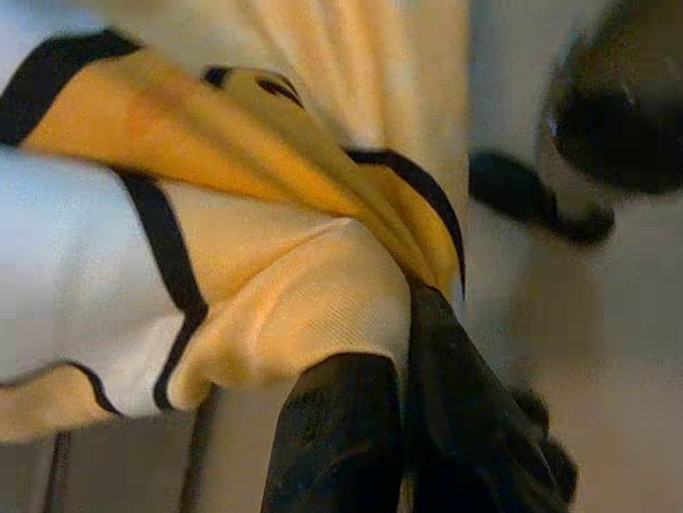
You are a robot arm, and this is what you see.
[request] how far away is point (35,467) from the camera in this shot
Round it.
[reply] ~14 in.
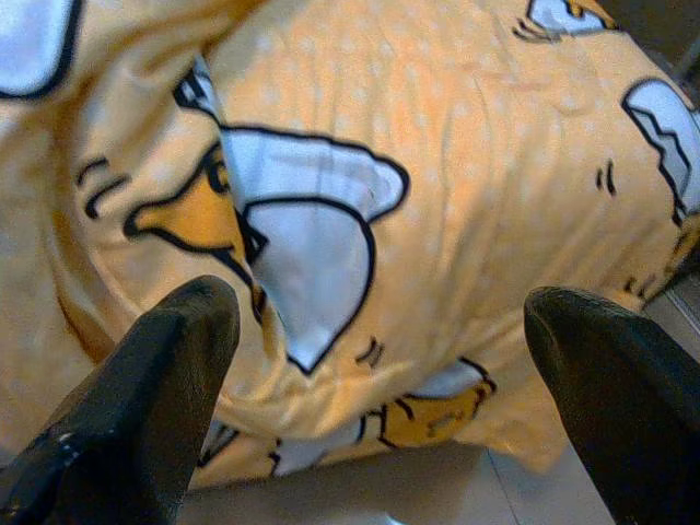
[request] how far away is point (481,166) from the camera in this shot
Round it.
[reply] ~12 in.
